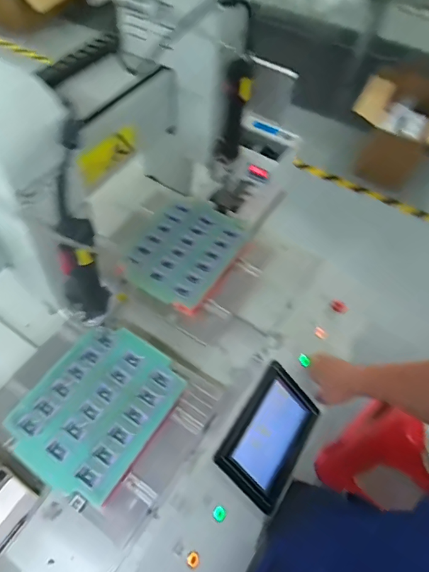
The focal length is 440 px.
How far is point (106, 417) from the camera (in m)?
0.623
